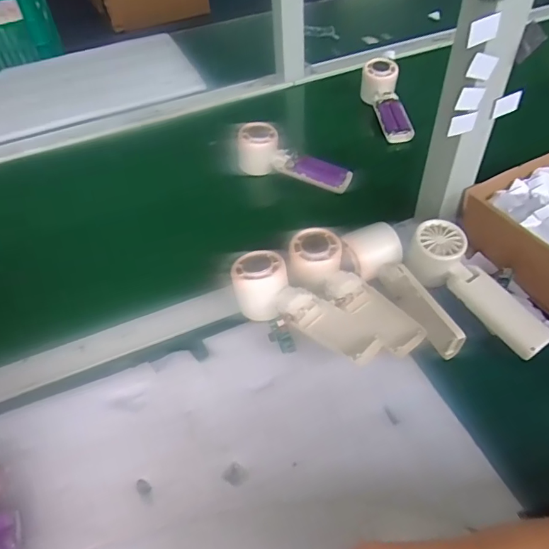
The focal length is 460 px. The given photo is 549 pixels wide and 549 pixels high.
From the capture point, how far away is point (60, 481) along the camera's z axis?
1.260ft

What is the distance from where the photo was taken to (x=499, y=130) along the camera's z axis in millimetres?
1707

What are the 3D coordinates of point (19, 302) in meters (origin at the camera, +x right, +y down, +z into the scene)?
(-0.448, 0.049, 0.815)

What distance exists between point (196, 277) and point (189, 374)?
0.443 meters

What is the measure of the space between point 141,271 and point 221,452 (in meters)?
0.538

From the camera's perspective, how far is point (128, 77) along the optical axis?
85.2 cm

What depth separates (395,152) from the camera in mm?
717

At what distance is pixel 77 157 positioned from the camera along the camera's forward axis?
77.5cm

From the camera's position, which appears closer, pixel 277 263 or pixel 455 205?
pixel 277 263

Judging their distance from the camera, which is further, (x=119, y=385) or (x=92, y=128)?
(x=92, y=128)

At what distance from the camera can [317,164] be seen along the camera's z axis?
63.8 cm

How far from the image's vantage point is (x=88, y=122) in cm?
78.9

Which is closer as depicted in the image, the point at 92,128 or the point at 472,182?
the point at 472,182

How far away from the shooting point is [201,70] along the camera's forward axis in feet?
3.385

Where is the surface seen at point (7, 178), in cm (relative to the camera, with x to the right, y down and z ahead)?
(-42.8, -15.4, 74.5)

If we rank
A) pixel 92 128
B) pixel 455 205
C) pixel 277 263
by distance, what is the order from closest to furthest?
pixel 277 263, pixel 455 205, pixel 92 128

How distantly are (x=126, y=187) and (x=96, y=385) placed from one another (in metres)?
0.458

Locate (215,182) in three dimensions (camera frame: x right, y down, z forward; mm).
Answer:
(-103, -162, 816)

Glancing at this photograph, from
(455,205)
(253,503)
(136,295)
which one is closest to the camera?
(253,503)

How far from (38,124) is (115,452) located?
623 mm

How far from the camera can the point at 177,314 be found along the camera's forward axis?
501mm

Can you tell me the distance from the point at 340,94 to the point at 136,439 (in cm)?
63.1

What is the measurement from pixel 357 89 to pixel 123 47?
0.474 m
